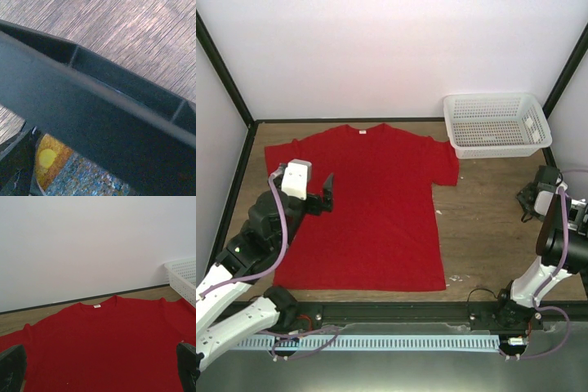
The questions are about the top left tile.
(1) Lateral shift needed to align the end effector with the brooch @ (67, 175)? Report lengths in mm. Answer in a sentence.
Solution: The left/right displacement of the brooch @ (67, 175) relative to the tool tip is 23 mm to the left.
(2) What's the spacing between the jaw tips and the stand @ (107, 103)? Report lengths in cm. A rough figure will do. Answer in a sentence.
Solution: The straight-line distance between the gripper tips and the stand @ (107, 103) is 7 cm.
